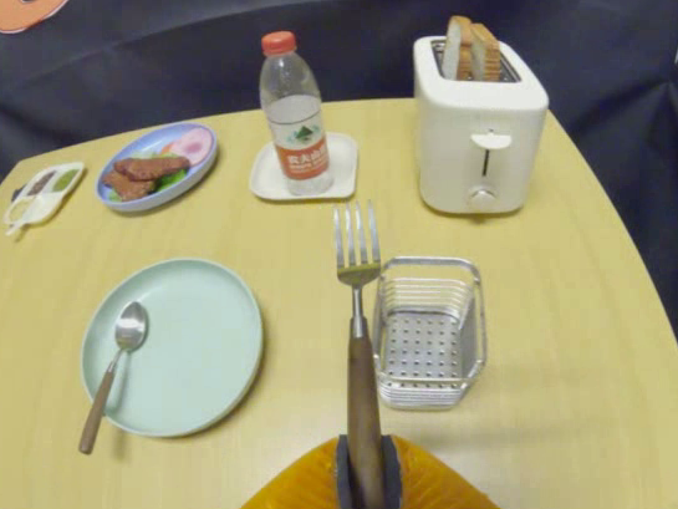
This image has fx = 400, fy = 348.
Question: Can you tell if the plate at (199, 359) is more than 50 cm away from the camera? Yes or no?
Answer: no

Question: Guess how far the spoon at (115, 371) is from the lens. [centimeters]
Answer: 32.7 cm

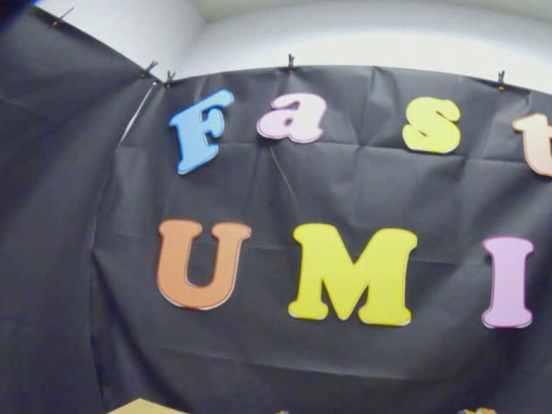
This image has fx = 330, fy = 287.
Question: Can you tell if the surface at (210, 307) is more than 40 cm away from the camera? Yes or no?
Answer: yes

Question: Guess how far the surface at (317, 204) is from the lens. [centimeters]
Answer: 94.9 cm

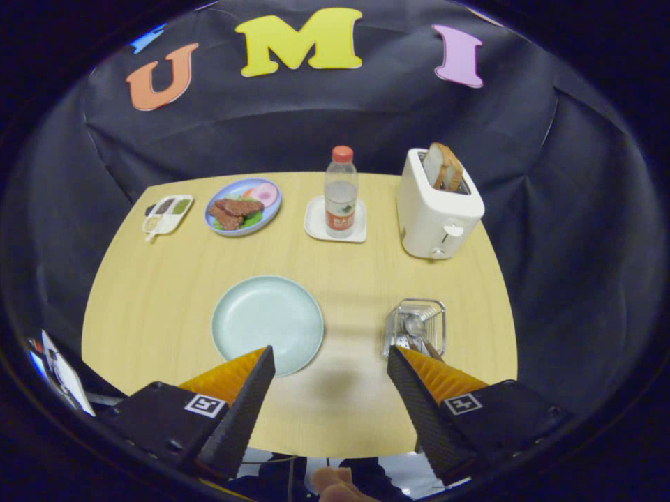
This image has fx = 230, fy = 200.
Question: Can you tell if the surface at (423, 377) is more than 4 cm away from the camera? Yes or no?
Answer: yes

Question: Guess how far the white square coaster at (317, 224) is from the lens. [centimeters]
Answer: 50.0 cm

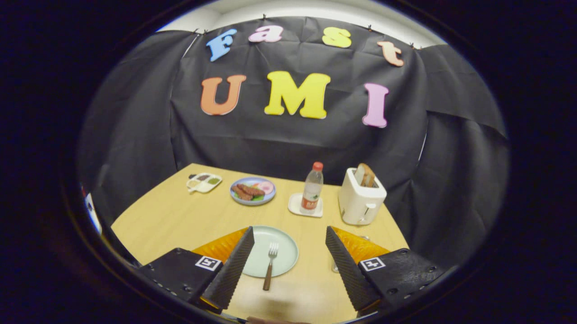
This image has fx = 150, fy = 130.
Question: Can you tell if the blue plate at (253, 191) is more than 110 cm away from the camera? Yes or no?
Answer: no

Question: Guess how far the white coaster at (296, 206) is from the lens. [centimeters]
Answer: 55.6 cm

